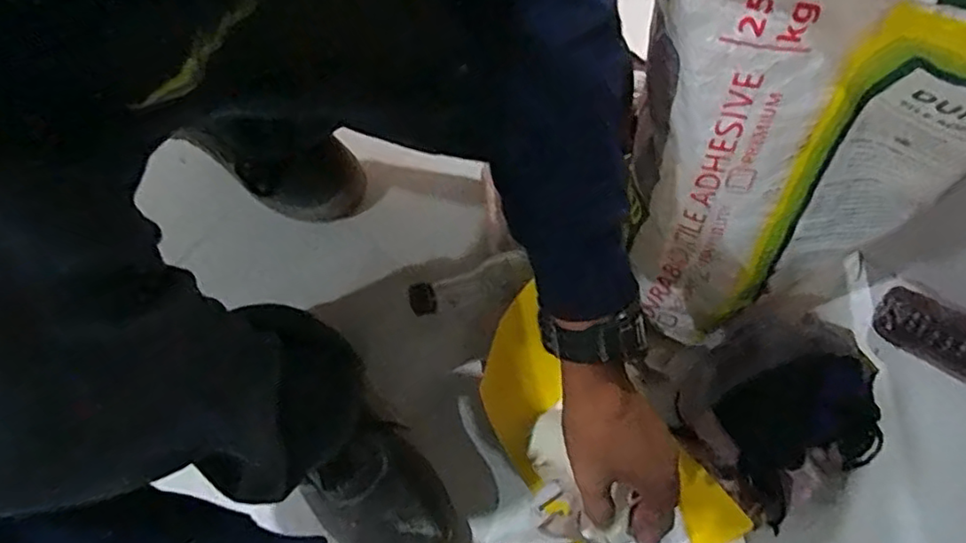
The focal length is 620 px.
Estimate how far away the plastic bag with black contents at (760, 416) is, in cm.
62.1
